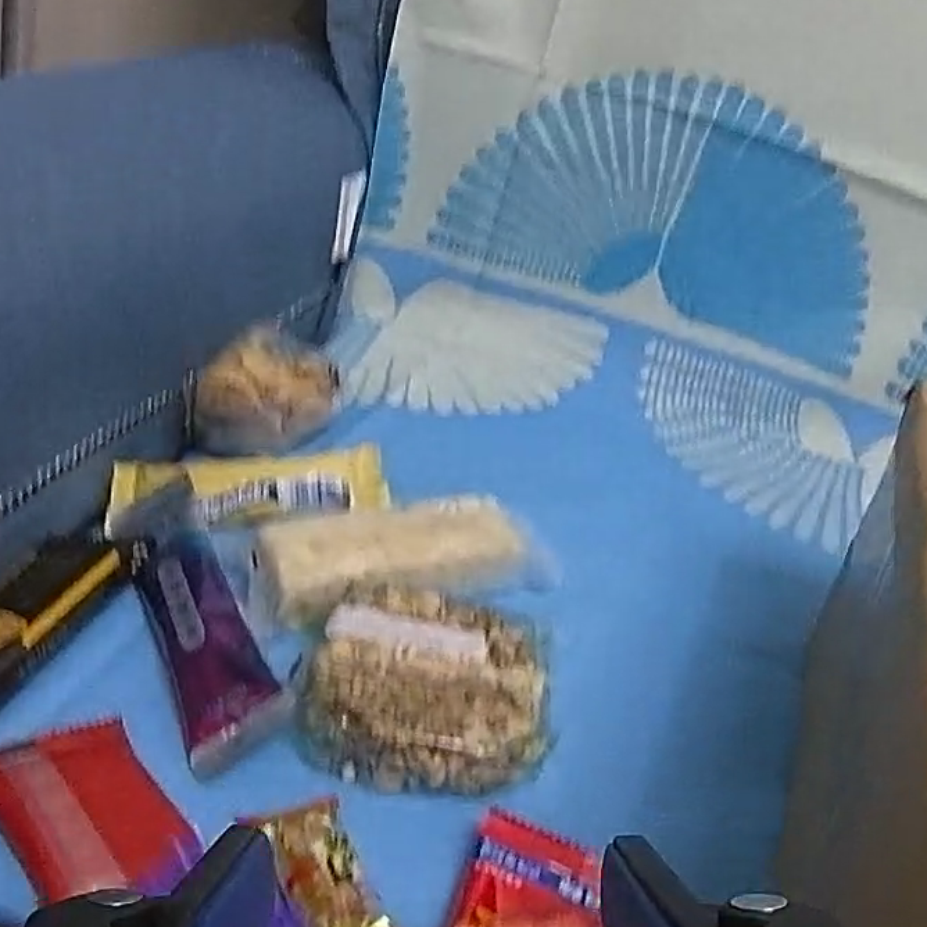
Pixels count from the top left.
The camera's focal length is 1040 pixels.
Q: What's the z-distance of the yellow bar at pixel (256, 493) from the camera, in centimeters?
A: 44.2 centimeters.
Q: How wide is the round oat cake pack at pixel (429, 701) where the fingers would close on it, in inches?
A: It's about 3.3 inches across.
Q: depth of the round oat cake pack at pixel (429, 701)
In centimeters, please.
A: It's about 34.0 centimeters away.
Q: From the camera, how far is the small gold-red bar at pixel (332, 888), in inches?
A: The small gold-red bar at pixel (332, 888) sits about 11.2 inches away.
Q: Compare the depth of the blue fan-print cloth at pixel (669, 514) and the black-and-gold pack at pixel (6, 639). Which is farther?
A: The blue fan-print cloth is the more distant one.
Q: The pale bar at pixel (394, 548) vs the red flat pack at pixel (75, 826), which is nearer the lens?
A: The red flat pack is the nearer one.
